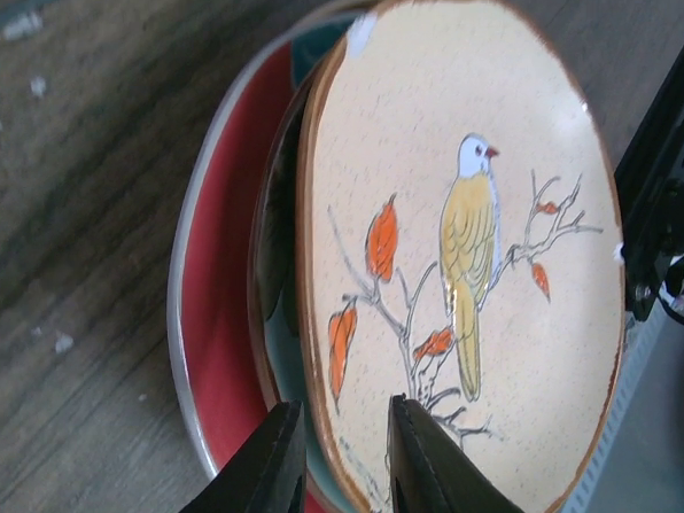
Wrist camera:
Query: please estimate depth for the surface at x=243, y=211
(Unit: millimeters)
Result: about 121 millimeters
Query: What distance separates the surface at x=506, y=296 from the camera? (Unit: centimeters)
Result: about 19.4 centimeters
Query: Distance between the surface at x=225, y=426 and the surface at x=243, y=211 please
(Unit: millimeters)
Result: about 56 millimeters
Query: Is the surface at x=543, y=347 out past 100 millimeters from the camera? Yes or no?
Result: yes
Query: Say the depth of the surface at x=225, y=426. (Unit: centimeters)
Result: about 11.4 centimeters
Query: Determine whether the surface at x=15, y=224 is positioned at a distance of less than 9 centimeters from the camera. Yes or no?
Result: no
